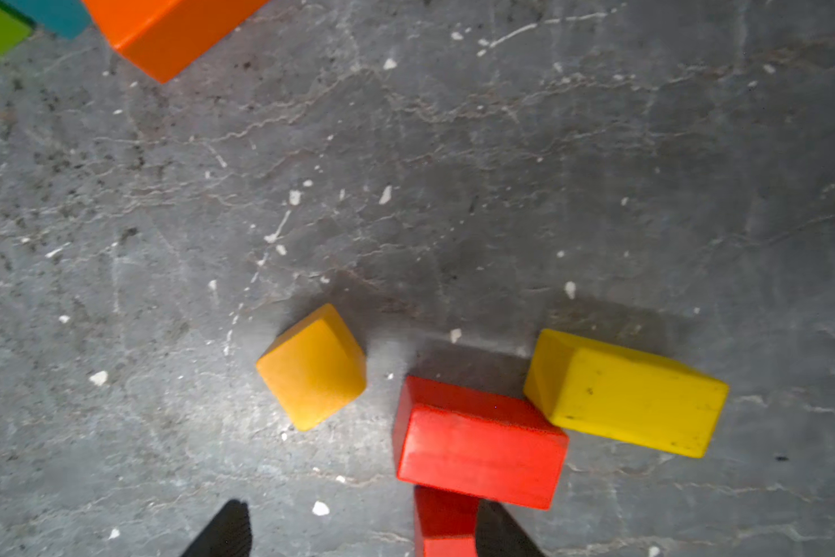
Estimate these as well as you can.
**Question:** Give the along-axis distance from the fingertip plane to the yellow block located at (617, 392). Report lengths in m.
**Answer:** 0.047 meters.

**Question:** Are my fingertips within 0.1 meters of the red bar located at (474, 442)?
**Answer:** Yes.

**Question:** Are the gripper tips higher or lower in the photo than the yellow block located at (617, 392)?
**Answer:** Lower.

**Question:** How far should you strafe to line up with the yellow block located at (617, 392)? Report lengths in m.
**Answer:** 0.087 meters right.

